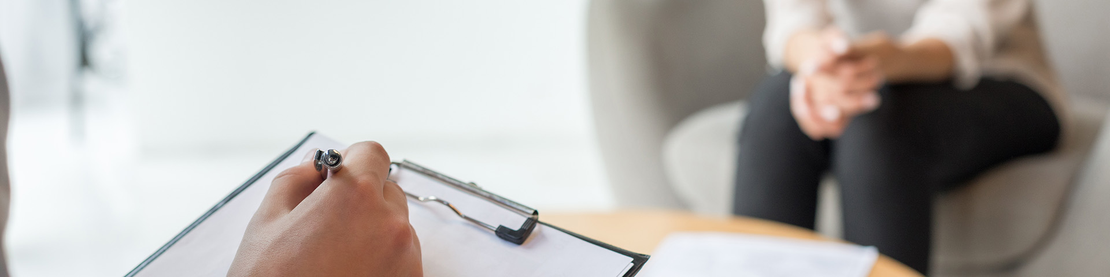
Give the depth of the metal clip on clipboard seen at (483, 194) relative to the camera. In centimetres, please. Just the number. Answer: 64.8
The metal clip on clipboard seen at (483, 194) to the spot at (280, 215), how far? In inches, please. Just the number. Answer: 5.5
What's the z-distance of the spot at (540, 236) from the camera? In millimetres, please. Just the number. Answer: 623
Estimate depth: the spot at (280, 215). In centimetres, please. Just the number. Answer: 57.8
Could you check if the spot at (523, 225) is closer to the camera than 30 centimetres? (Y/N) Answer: N
